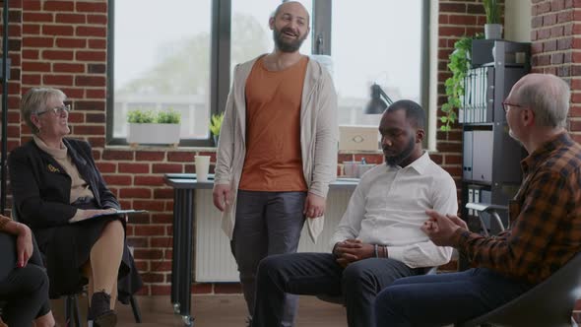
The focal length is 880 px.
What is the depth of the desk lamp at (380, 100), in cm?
521.9
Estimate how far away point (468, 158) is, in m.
5.316
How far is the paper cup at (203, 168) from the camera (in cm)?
462.1
